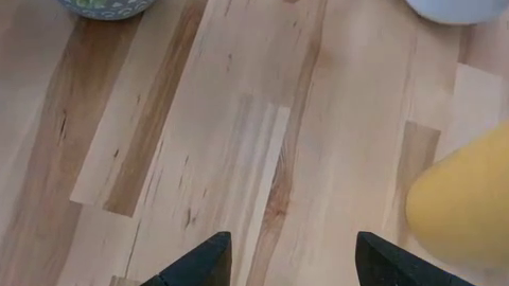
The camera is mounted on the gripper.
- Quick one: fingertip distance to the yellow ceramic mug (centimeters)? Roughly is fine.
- 12 cm.
